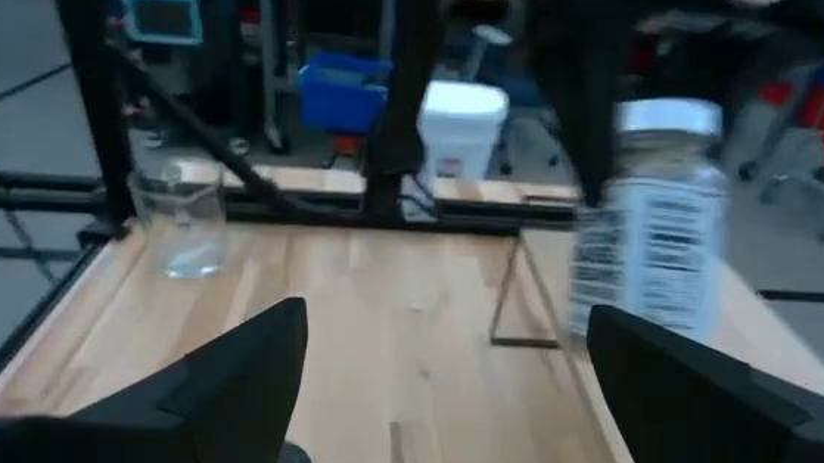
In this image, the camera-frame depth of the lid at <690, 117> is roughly 18.5 cm.
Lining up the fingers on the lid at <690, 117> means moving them 10.0 cm to the right and 3.6 cm up.
